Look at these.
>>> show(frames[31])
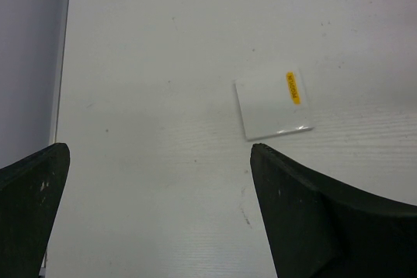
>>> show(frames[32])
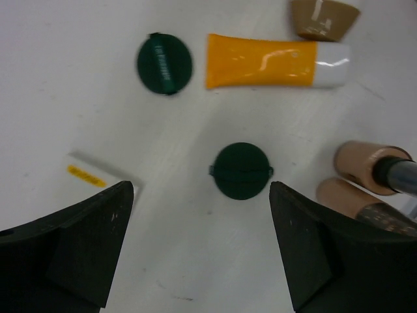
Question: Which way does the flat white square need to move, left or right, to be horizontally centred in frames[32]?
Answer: right

